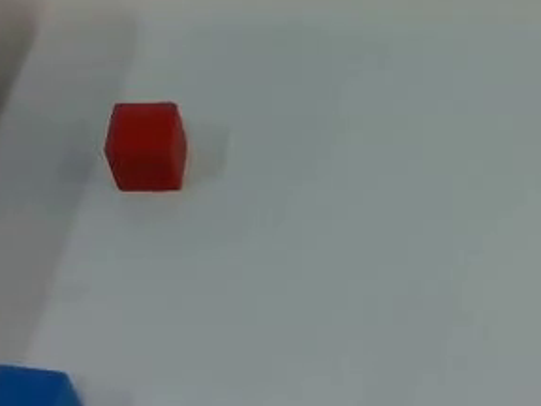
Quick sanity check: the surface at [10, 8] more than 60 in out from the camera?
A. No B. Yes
A
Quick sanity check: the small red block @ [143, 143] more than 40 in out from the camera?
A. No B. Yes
A
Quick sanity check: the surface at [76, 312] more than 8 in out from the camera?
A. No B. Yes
B
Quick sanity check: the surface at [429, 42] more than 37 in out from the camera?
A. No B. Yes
A
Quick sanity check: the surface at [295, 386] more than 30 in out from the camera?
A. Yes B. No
B
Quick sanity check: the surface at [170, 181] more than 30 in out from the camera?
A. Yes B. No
B
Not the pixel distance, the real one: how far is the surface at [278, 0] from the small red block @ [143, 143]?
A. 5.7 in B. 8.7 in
A
